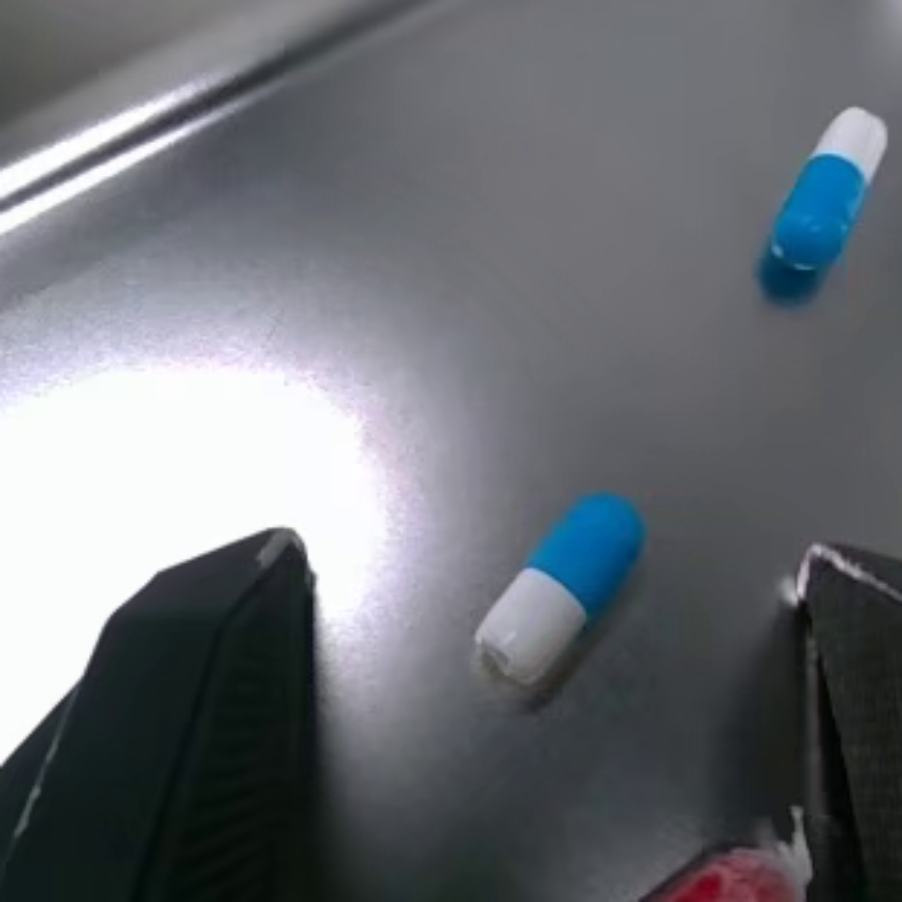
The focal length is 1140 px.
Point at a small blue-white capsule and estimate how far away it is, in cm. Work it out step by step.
Location: (581, 561)
Edges: (500, 671), (628, 503)
Apparent span = √((628 − 500)² + (671 − 503)²) = 211 px
True span ≈ 2.0 cm
Distance = focal length × true span ÷ apparent span = 1140 × 2.0 ÷ 211 = 10.8 cm
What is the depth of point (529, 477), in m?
0.111
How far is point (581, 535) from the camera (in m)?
0.106
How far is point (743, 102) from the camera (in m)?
0.133
